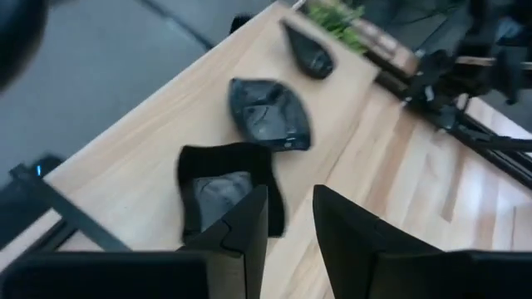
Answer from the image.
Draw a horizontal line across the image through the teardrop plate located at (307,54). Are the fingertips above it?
No.
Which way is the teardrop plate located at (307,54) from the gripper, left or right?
Measured against the claw, the teardrop plate located at (307,54) lies right.
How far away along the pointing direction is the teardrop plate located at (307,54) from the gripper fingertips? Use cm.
Depth-wise, along the approach, the teardrop plate located at (307,54) lies in front of the fingers by 27.7 cm.
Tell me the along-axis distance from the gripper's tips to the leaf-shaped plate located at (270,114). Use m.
Ignoring sideways offset, the leaf-shaped plate located at (270,114) is ahead of the fingertips along the approach axis by 0.189 m.
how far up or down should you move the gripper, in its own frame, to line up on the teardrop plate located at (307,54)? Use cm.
The up/down offset of the teardrop plate located at (307,54) from the tool axis, in the tool frame, is 5.6 cm up.
